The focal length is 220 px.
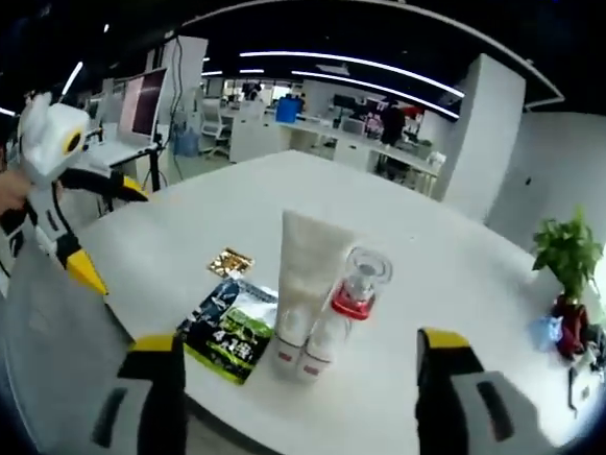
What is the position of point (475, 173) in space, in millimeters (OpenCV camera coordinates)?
(2029, -659, 1944)

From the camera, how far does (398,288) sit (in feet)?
1.272

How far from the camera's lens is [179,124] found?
303.3cm

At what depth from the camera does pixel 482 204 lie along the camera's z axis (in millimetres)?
2031

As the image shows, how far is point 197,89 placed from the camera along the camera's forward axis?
2825mm

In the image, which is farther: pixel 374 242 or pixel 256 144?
pixel 256 144

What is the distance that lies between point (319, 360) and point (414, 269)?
366 mm

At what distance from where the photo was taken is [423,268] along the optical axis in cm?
45.9

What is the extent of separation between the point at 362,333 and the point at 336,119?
5.187 m

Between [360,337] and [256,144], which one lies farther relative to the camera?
[256,144]

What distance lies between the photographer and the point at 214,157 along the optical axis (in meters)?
3.163

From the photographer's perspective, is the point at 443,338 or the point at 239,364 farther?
the point at 239,364

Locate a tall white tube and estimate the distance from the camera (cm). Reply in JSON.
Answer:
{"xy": [301, 273], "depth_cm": 18.2}

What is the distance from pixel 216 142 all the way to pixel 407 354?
3587 mm

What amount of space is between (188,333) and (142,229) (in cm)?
29.5

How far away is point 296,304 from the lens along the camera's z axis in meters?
0.181

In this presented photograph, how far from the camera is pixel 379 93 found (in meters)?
4.249

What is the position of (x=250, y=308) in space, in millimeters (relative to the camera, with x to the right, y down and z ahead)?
(-75, 116, 294)
